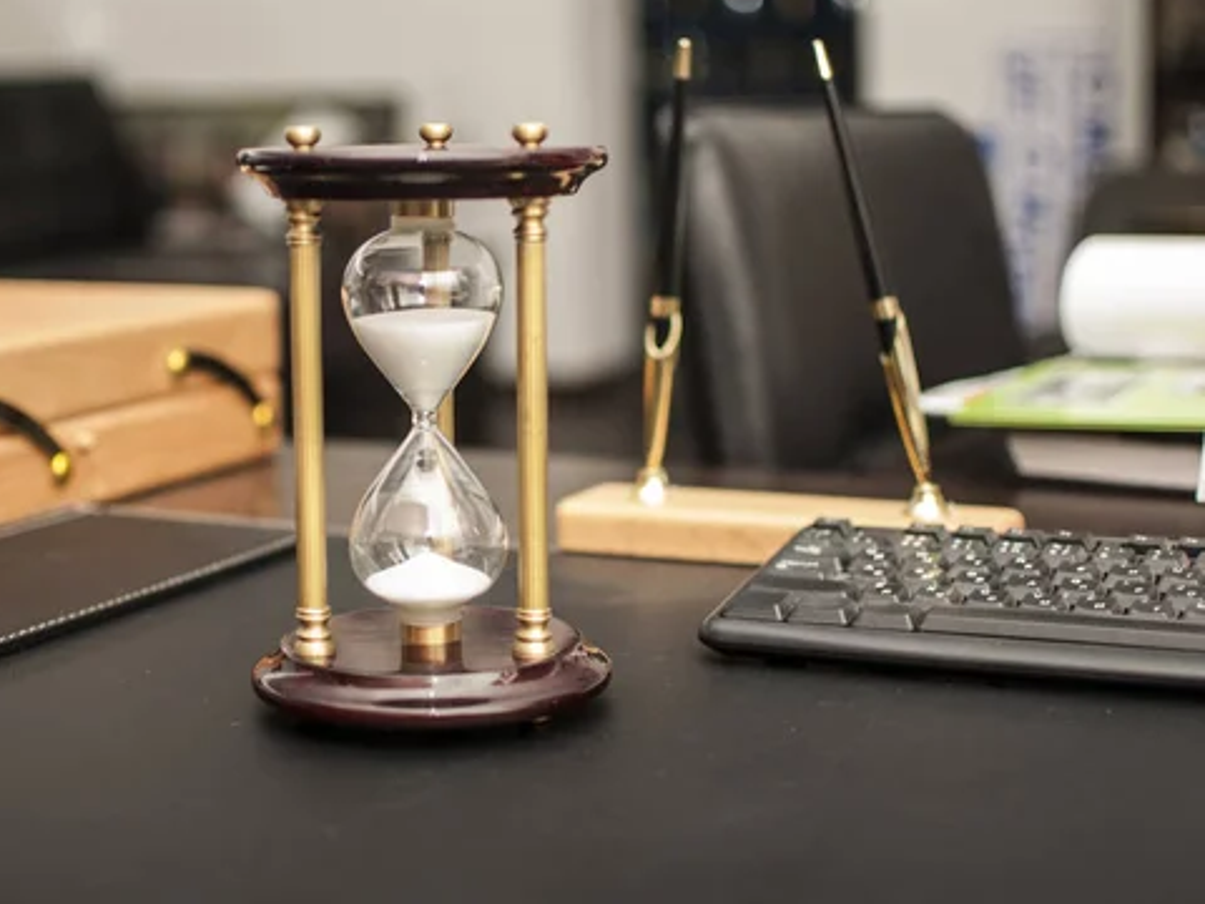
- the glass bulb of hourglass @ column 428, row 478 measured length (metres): 0.127
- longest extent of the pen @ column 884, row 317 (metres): 0.195
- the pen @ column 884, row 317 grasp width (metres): 0.010
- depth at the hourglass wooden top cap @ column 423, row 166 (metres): 0.952
